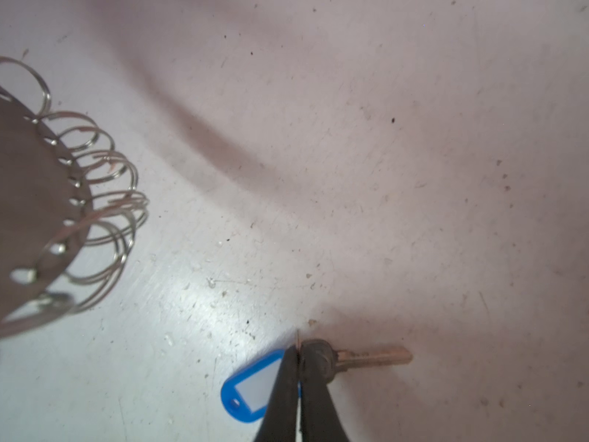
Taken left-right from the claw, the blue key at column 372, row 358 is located 3.6 centimeters to the right.
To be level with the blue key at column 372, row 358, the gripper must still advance 1.1 centimeters.
